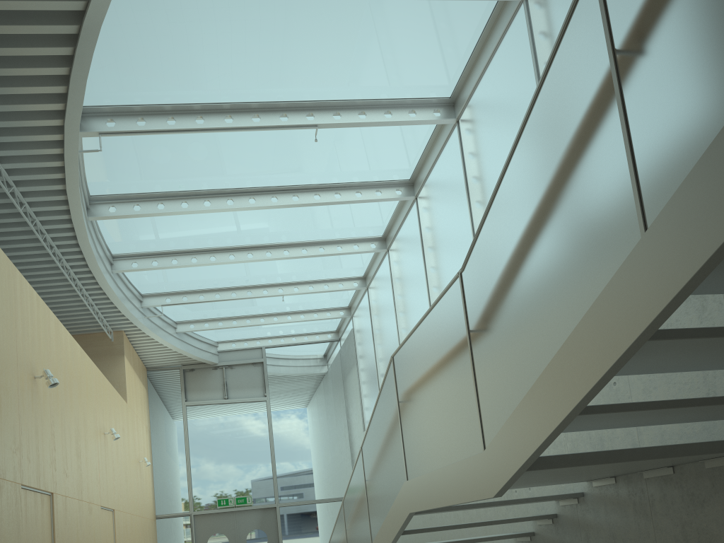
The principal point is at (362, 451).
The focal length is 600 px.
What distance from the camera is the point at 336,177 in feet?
27.0

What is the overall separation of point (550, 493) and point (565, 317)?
351cm

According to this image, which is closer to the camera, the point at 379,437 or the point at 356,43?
the point at 379,437

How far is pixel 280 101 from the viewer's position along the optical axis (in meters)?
6.51

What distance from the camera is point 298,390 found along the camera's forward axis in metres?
14.9

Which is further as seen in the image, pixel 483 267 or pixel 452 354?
pixel 452 354

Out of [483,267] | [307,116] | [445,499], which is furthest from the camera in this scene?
[307,116]

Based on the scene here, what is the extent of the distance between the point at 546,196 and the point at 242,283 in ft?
31.6

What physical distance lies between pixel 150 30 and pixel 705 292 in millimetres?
5457

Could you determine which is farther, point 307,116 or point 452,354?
point 307,116

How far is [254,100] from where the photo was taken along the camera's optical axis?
6.43m

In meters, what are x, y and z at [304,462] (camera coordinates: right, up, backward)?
(-1.41, -0.26, -14.69)

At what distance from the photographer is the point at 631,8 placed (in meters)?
1.83

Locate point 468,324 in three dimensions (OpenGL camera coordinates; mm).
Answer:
(575, 683, -3244)

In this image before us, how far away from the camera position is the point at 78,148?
19.4ft

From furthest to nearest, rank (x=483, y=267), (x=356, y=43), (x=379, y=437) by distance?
(x=356, y=43), (x=379, y=437), (x=483, y=267)

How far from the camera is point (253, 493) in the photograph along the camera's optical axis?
14.3 metres

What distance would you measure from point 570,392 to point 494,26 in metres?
5.42

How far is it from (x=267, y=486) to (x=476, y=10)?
1060 centimetres

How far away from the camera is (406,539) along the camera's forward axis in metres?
10.6

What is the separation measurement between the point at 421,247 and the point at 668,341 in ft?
23.2

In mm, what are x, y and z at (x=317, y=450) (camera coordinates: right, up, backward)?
(-1089, 14, -14796)

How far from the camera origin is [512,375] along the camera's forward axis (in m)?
2.79
